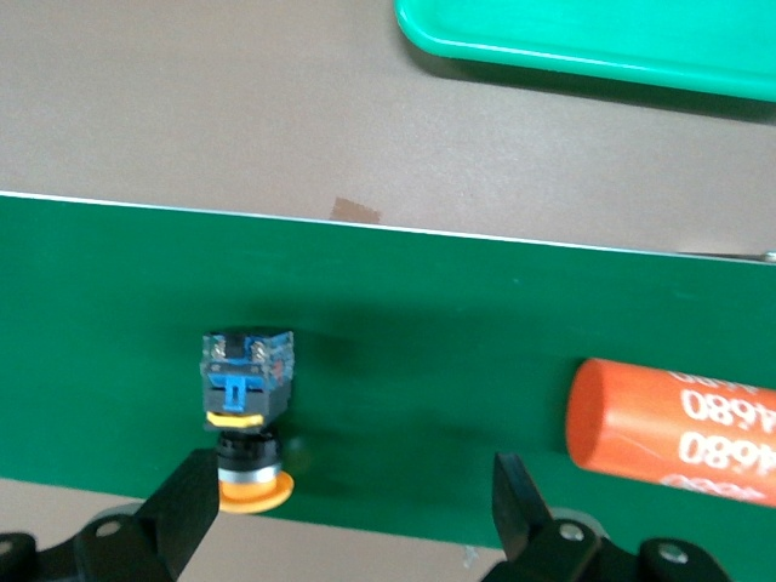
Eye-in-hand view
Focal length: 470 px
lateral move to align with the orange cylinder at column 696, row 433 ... right by 123 mm
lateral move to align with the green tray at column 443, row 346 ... right by 35 mm
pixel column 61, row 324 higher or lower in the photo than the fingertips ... higher
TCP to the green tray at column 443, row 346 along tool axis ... 56 mm
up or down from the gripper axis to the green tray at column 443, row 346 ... up
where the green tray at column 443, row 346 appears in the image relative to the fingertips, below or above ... above
